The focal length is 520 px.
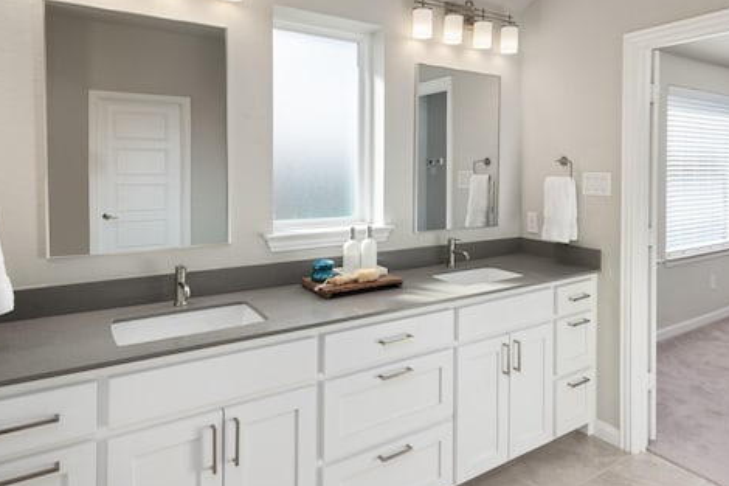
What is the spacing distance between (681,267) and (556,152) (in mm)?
2254

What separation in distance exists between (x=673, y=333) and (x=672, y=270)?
1.79ft

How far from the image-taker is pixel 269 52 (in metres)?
2.22

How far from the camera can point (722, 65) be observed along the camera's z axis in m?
4.44

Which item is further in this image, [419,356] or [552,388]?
[552,388]

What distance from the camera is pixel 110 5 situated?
6.26 feet

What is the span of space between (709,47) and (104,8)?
4316 millimetres

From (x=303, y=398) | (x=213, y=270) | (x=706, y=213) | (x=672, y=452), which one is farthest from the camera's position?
(x=706, y=213)

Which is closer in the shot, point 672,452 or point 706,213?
point 672,452

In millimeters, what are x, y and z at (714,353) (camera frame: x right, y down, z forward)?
(2723, 854, 3898)

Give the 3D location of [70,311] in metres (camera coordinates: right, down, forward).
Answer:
(-1.02, 0.23, 1.92)

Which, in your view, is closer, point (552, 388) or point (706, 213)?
point (552, 388)

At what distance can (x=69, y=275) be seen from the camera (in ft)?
6.34

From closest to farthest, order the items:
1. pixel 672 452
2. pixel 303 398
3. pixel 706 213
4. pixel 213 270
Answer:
pixel 303 398 → pixel 213 270 → pixel 672 452 → pixel 706 213

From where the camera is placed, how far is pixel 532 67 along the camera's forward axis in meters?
2.96

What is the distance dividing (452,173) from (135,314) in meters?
1.72

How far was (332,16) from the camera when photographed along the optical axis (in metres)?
2.36

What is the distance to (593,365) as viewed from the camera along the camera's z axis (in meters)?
2.70

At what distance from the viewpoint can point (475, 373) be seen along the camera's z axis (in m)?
2.21

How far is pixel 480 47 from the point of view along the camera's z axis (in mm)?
2759

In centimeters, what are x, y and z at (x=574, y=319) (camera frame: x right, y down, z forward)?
(107, 38, 258)

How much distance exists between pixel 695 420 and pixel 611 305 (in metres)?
0.96

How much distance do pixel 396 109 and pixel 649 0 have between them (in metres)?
1.31
